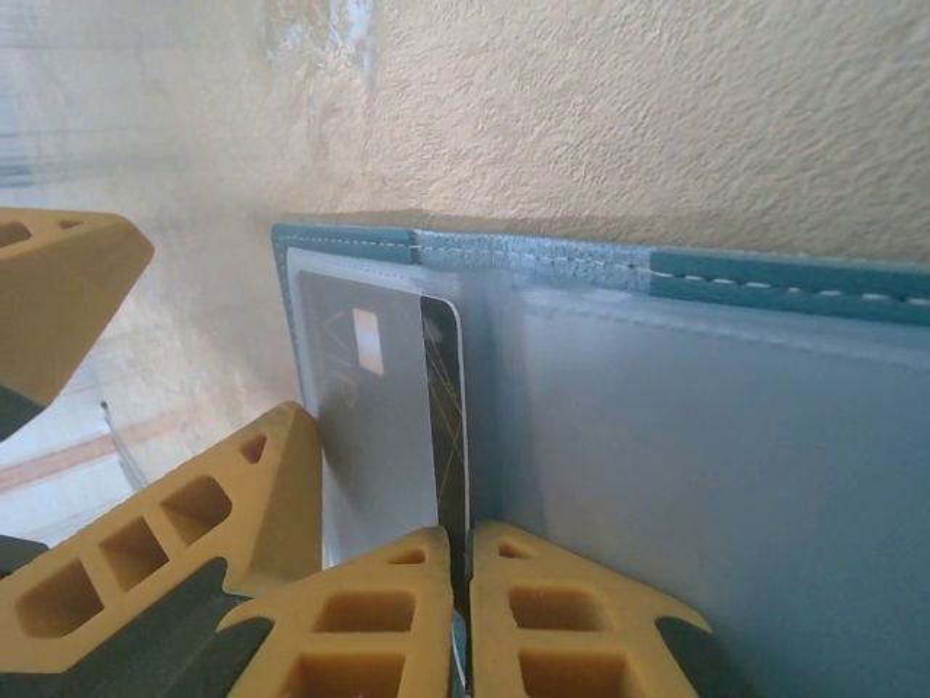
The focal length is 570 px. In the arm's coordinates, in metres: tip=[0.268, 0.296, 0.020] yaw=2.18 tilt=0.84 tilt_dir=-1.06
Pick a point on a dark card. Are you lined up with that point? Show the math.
Dark card: pixel (443, 423)
Going straight down, the gripper lands at: (488, 537)
Offset right in the picture ≈ -0.007 m
Offset up in the picture ≈ 0.021 m
Picture right, in the arm's axes = (cos(yaw), sin(yaw)) = (cos(2.18), sin(2.18)) = (-0.572, 0.820)
Picture up, in the arm's axes = (-sin(yaw), cos(yaw)) = (-0.820, -0.572)
Move = offset right × picture right + offset up × picture up = -0.007 × (-0.572, 0.820) + 0.021 × (-0.820, -0.572) = (-0.013, -0.018) m
Target = tip + move = (0.268, 0.296) + (-0.013, -0.018) = (0.255, 0.278) m
Length of the move = √((-0.013)² + (-0.018)²) = 0.022 m
Lined up (within 0.02 m)? 0.022 ≥ 0.02, so no
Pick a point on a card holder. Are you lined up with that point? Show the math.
Card holder: pixel (727, 480)
Going straight down, the gripper lands at: (488, 537)
Offset right in the picture ≈ 0.036 m
Offset up in the picture ≈ 0.030 m
Picture right, in the arm's axes = (cos(yaw), sin(yaw)) = (cos(2.18), sin(2.18)) = (-0.572, 0.820)
Picture up, in the arm's axes = (-sin(yaw), cos(yaw)) = (-0.820, -0.572)
Move = offset right × picture right + offset up × picture up = 0.036 × (-0.572, 0.820) + 0.030 × (-0.820, -0.572) = (-0.045, 0.012) m
Target = tip + move = (0.268, 0.296) + (-0.045, 0.012) = (0.223, 0.308) m
Length of the move = √((-0.045)² + 0.012²) = 0.047 m
Lined up (within 0.02 m)? 0.047 ≥ 0.02, so no
